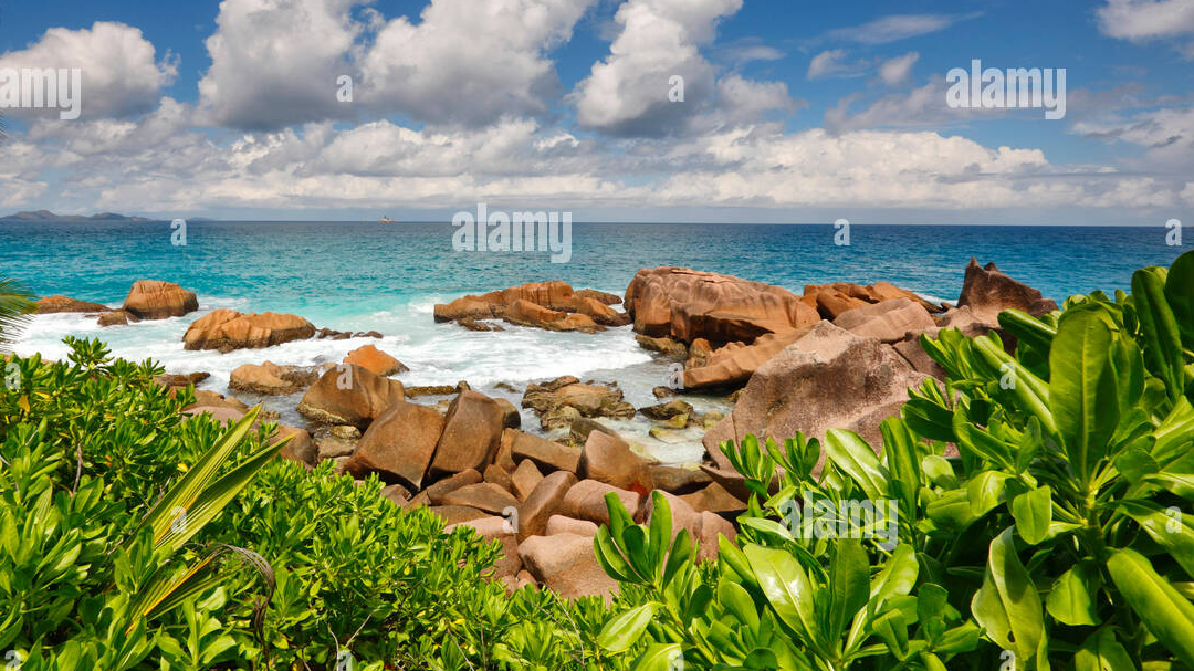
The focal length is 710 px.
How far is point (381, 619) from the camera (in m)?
0.890
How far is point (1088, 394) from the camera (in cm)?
71.5
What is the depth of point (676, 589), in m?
0.759
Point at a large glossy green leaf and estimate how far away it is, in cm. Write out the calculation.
Position in the image: (1091, 386)
Endpoints: (1085, 486), (1097, 307)
Size in pixels = sqrt((1097 - 1085)^2 + (486 - 307)^2) = 179 px
Physical size ≈ 18.0 cm
Depth = focal length * physical size / size in pixels = 710 * 18.0 / 179 = 71.4 cm
